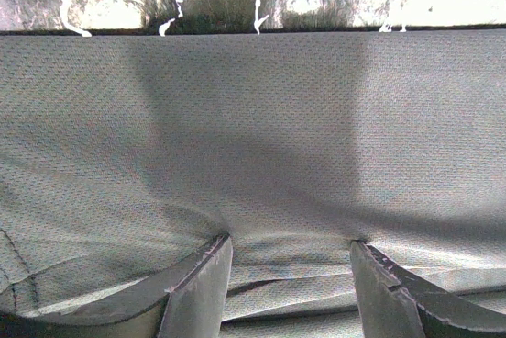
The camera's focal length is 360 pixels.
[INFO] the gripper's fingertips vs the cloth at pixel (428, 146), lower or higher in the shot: lower
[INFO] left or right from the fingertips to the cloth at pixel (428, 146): right
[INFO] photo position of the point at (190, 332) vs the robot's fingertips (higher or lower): lower
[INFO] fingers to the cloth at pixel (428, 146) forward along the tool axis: 1.0 inches
